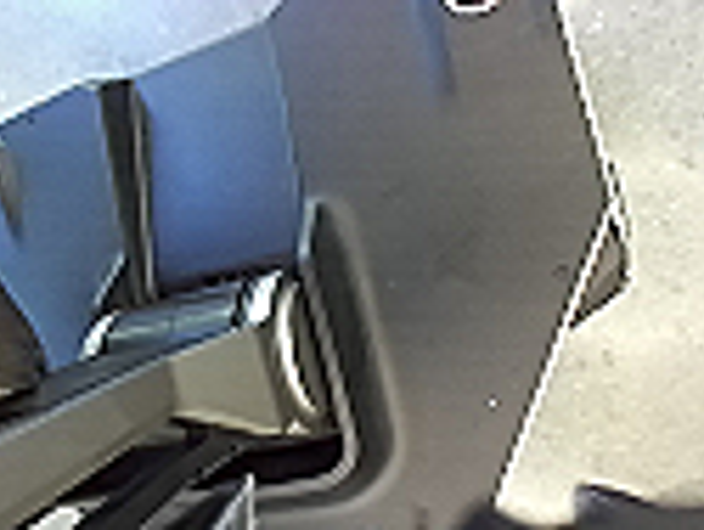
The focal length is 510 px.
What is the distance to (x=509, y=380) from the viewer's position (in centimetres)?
36.8

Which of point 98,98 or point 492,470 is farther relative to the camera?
point 98,98

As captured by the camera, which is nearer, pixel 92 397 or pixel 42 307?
pixel 92 397

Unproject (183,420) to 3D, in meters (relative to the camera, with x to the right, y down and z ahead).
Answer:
(-0.093, 0.086, 0.279)

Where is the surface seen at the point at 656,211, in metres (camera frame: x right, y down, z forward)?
(0.370, -0.065, 0.627)

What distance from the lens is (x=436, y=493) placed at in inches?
14.88

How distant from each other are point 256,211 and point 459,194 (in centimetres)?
18.9

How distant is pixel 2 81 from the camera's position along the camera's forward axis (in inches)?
33.35

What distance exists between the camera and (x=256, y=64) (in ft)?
1.591

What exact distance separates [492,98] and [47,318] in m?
0.469

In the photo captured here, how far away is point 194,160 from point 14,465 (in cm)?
36.4

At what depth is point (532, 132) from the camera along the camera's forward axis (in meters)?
0.378

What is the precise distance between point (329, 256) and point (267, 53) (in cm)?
21.7

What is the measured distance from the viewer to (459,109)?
39.3 centimetres

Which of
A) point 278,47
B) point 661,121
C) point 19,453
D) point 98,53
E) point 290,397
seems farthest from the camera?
point 98,53

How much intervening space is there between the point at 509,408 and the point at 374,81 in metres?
0.273

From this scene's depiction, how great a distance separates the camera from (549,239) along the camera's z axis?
36.9cm

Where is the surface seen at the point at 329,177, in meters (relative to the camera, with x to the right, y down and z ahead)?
(-0.019, -0.072, 0.419)

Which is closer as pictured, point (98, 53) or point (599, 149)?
point (599, 149)

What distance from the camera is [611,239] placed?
385 mm

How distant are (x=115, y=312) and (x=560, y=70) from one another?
0.407 metres

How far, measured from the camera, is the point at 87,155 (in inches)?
19.88

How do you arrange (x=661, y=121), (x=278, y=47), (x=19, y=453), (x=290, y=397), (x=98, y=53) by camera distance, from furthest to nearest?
(x=98, y=53), (x=661, y=121), (x=278, y=47), (x=290, y=397), (x=19, y=453)
